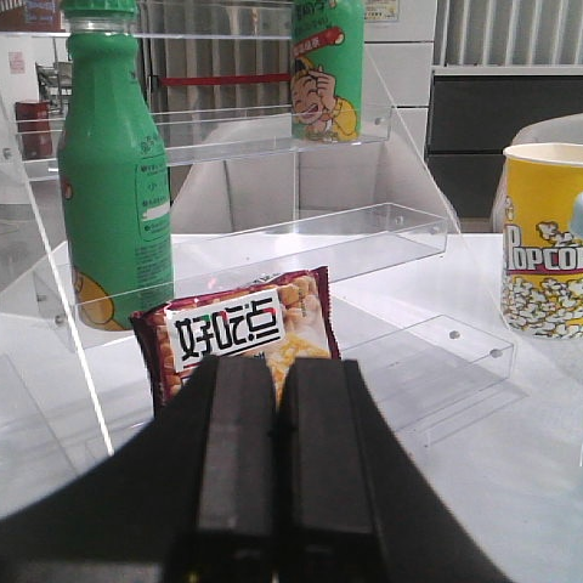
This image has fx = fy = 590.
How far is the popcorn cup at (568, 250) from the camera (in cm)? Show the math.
Actual span ≈ 19.7 cm
Edge pixels: (564, 339), (575, 143)
Span in pixels = √((575 - 564)² + (339 - 143)²) = 196 px
Depth = focal length · actual span / span in pixels = 590 · 19.7 / 196 = 59.3 cm
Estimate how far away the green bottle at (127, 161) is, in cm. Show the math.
Actual span ≈ 6.4 cm
Edge pixels: (59, 168), (166, 158)
Span in pixels = √((166 - 59)² + (168 - 158)²) = 107 px
Depth = focal length · actual span / span in pixels = 590 · 6.4 / 107 = 35.3 cm
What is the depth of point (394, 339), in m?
0.599
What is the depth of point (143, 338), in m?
0.349
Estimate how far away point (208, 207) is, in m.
1.086
